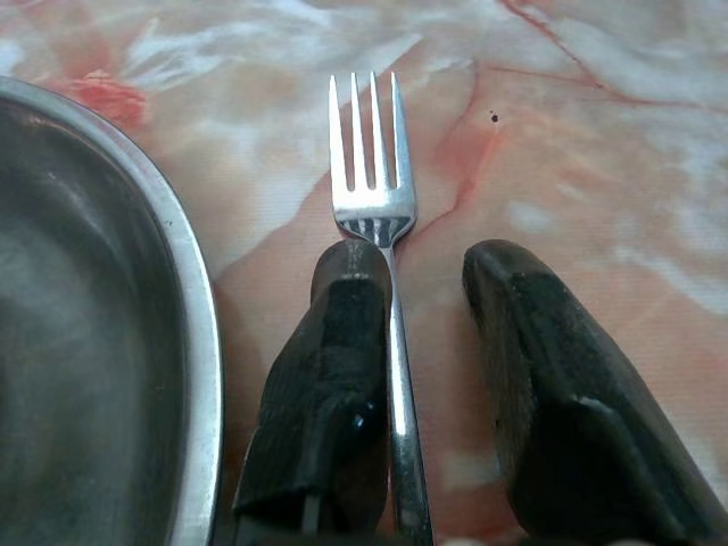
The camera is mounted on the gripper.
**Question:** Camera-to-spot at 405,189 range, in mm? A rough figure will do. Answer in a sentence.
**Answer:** Relative to the camera, the spot at 405,189 sits at a depth of 127 millimetres.

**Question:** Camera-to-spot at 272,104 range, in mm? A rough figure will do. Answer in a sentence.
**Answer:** Relative to the camera, the spot at 272,104 sits at a depth of 147 millimetres.

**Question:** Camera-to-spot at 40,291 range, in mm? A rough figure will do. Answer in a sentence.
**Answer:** Relative to the camera, the spot at 40,291 sits at a depth of 112 millimetres.

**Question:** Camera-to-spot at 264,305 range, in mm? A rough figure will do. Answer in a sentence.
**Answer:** Relative to the camera, the spot at 264,305 sits at a depth of 107 millimetres.

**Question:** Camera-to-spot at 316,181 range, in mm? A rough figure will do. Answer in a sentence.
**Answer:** Relative to the camera, the spot at 316,181 sits at a depth of 130 millimetres.

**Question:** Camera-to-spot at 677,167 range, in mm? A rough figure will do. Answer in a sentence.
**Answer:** Relative to the camera, the spot at 677,167 sits at a depth of 135 millimetres.

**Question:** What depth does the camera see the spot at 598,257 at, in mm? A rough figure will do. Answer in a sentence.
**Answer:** From the viewpoint of this photo, the spot at 598,257 is 119 millimetres away.

